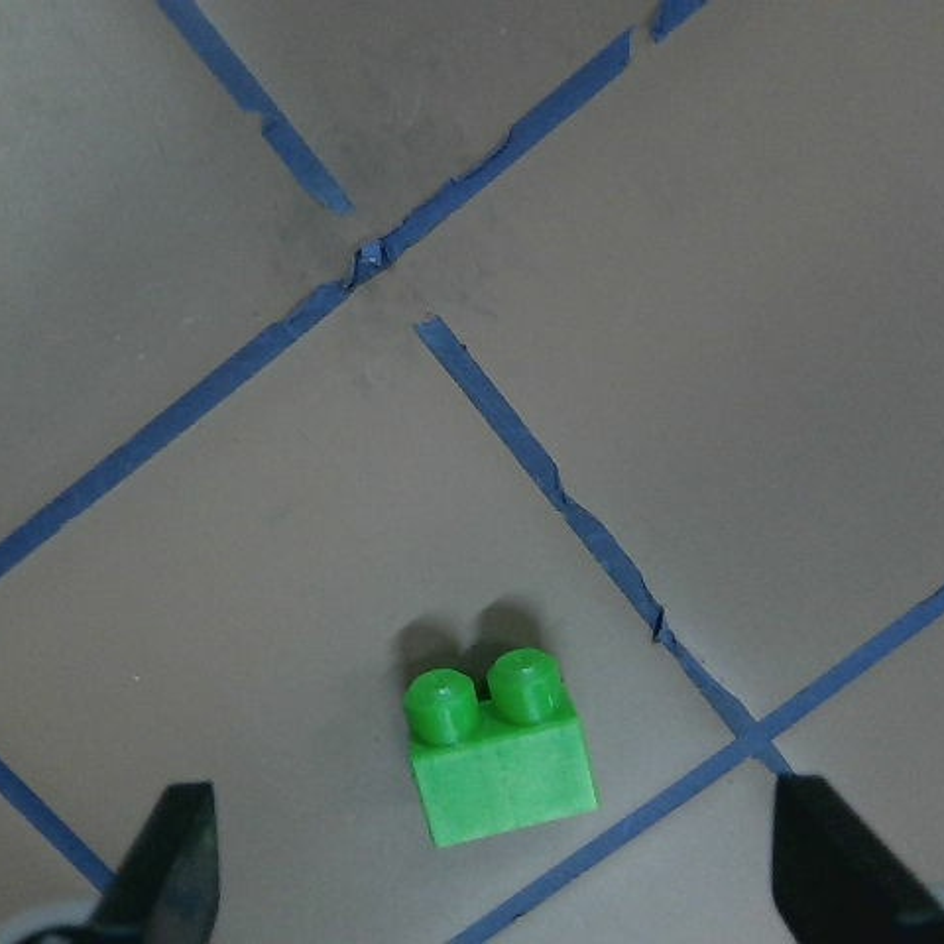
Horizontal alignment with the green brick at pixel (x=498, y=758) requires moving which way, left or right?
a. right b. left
a
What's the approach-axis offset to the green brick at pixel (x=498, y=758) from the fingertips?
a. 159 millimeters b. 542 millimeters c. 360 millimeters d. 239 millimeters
a
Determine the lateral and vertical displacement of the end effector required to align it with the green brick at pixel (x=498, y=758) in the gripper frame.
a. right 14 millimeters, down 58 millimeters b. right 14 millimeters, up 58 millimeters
a
